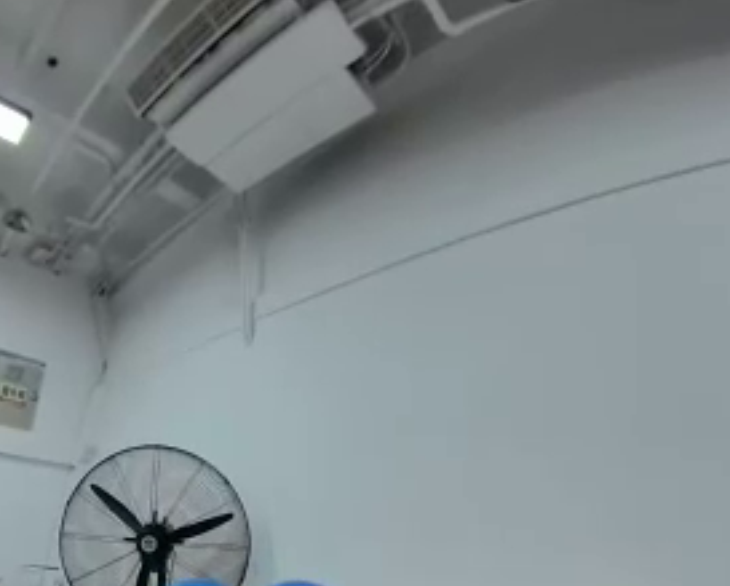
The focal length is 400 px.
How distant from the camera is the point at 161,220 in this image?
2.566 metres

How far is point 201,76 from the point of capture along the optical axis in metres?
1.636

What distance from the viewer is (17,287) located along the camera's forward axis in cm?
228.2

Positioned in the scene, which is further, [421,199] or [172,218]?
[172,218]

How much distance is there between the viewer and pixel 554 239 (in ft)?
4.427

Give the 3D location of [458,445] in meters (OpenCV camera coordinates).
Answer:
(0.293, 0.434, 1.163)

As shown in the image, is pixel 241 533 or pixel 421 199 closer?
pixel 241 533

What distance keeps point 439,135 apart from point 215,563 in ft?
6.489

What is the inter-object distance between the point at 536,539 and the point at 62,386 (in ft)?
9.588

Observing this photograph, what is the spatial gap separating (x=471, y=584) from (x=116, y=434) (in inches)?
88.11

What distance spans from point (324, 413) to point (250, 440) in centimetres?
38.8

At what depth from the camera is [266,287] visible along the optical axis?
1.974 metres

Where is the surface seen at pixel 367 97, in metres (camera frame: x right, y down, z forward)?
(0.035, -0.836, 1.788)

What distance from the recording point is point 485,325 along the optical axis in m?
1.321

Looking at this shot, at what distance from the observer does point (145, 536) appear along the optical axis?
1.065 m

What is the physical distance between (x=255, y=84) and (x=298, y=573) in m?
1.927

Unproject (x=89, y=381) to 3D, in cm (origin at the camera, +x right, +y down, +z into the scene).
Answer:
(-199.5, 55.2, 246.1)

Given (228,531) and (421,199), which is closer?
(228,531)

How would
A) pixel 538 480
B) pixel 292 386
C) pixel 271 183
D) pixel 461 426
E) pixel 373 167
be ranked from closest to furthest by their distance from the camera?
pixel 538 480 < pixel 461 426 < pixel 292 386 < pixel 373 167 < pixel 271 183

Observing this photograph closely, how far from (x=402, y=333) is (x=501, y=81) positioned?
1.231 m

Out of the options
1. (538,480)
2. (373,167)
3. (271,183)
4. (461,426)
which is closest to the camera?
(538,480)

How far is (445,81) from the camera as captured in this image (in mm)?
2017

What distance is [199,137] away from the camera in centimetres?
182.1
